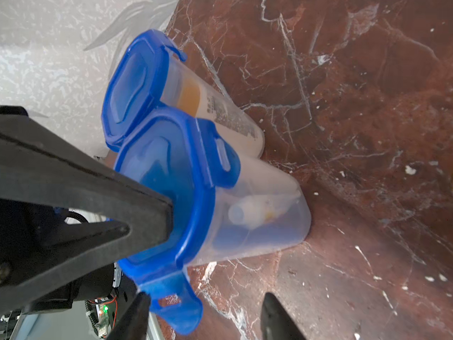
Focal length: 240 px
The end effector points straight at the blue clip lid located at (140, 76) after shifting 4.6 cm left and 6.4 cm up.
Counting only the direction the gripper points, the blue clip lid located at (140, 76) is ahead of the jaw tips by 11.9 cm.
